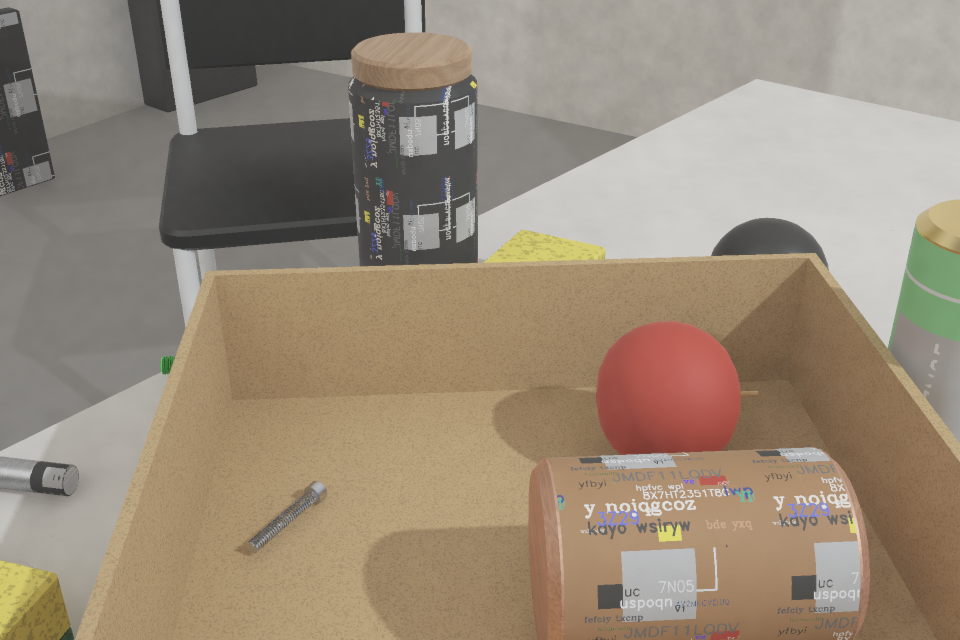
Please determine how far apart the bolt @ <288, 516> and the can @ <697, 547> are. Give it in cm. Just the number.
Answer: 18.5
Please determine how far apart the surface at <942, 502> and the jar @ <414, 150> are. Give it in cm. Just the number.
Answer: 32.0
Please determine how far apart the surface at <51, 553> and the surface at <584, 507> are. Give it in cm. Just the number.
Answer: 23.8
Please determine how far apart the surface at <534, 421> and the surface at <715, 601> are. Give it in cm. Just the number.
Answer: 18.6
